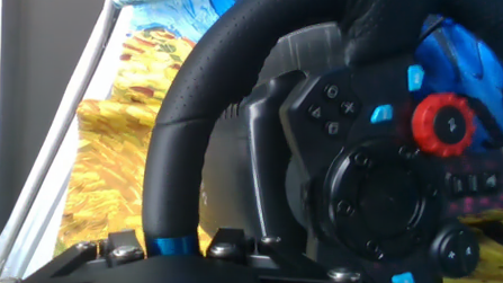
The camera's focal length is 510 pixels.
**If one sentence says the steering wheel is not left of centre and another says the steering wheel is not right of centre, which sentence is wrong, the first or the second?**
the second

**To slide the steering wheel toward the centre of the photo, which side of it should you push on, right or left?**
right

